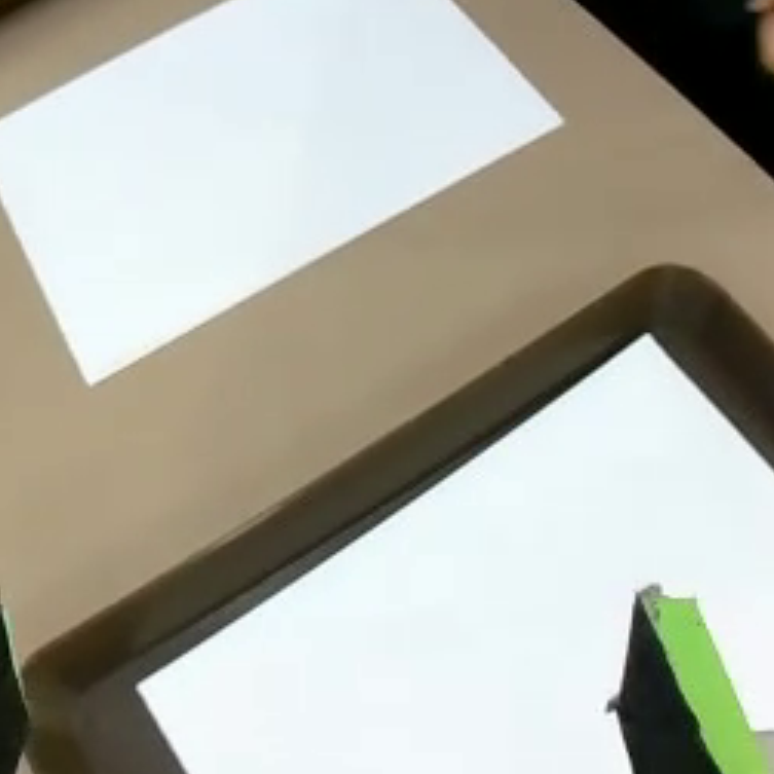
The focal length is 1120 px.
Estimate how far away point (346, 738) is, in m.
0.46
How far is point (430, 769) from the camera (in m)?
0.45
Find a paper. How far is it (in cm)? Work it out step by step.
Pixel: (334, 97)
Edges: (32, 261), (466, 20)
Size in pixels = sqrt((466 - 32)^2 + (261 - 20)^2) = 496 px
True size: about 30.0 cm
Depth = focal length * true size / size in pixels = 1120 * 30.0 / 496 = 67.7 cm
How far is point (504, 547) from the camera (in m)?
0.50
